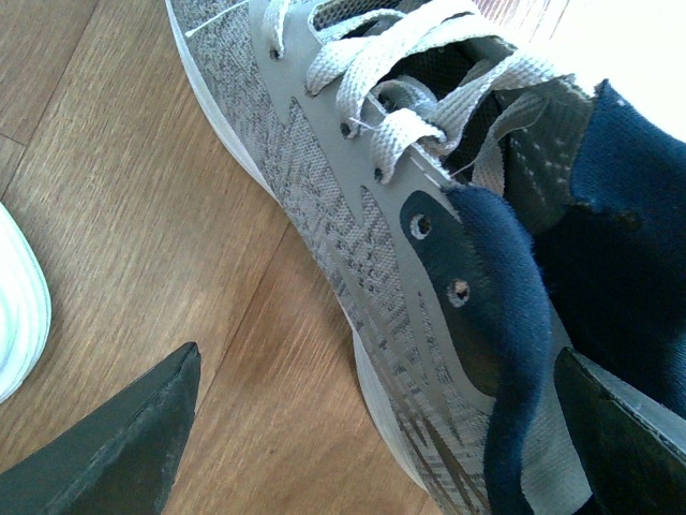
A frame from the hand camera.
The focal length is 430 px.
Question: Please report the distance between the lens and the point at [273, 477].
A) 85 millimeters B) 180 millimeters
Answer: B

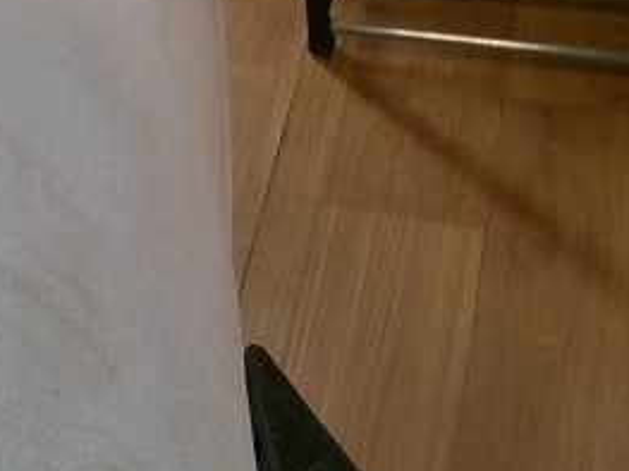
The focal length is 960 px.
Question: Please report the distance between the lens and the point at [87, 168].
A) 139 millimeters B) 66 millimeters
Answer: B

